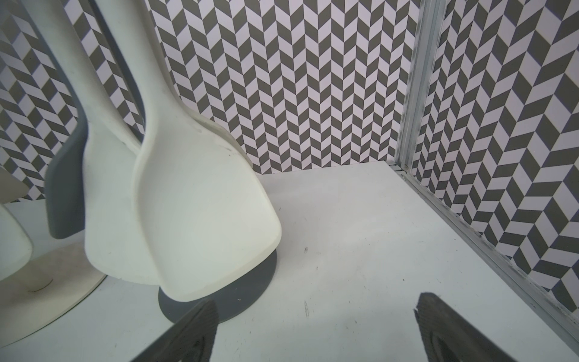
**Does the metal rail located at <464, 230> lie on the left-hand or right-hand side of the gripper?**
Right for the metal rail located at <464, 230>.

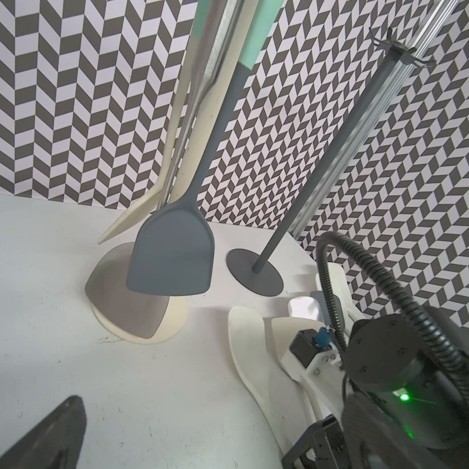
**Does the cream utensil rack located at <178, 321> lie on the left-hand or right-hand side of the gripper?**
Left for the cream utensil rack located at <178, 321>.

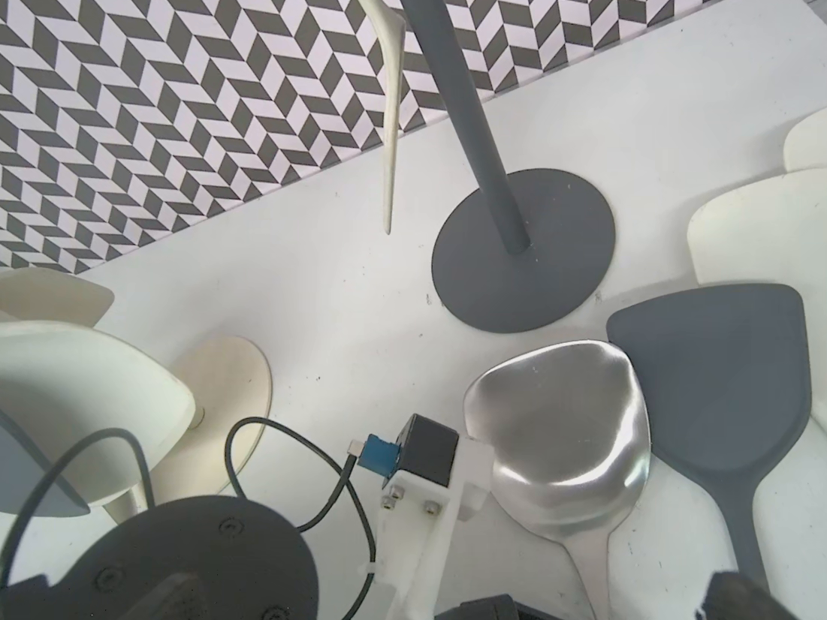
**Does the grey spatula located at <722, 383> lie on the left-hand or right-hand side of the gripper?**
Right for the grey spatula located at <722, 383>.

